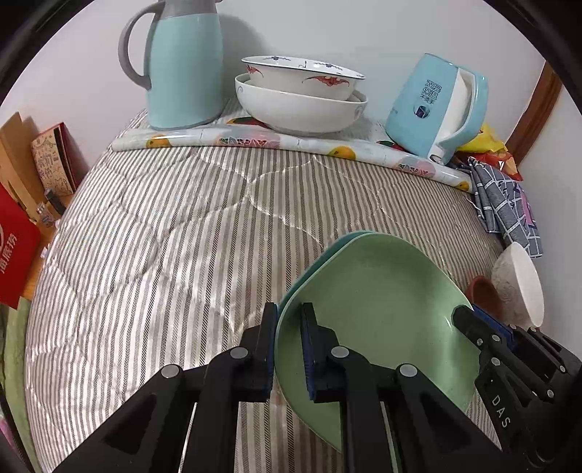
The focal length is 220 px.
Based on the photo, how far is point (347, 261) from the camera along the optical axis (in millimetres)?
147

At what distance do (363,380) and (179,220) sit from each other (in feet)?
0.658

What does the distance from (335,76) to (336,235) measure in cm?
19.0

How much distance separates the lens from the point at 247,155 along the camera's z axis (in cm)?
25.7

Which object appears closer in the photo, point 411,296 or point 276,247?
point 411,296

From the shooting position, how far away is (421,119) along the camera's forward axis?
27.3cm

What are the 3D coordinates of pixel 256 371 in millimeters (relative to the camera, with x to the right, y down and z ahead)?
(-11, 42, 72)

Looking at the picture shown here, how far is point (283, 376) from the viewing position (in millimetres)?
104

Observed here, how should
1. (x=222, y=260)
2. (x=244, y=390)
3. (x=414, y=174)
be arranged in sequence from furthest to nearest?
(x=414, y=174), (x=222, y=260), (x=244, y=390)

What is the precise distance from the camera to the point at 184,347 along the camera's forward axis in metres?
0.142

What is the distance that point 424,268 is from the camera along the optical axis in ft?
0.503

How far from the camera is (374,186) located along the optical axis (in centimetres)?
26.4

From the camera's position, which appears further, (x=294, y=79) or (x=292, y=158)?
(x=292, y=158)

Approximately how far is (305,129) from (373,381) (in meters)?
0.278

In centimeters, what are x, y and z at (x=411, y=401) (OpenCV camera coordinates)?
(3.9, 4.6, 5.1)

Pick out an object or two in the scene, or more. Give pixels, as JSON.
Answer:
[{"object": "red bag", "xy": [15, 247]}, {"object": "jug", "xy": [182, 62]}]

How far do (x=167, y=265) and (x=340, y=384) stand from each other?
16.5 cm

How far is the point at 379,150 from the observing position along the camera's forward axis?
0.273 metres
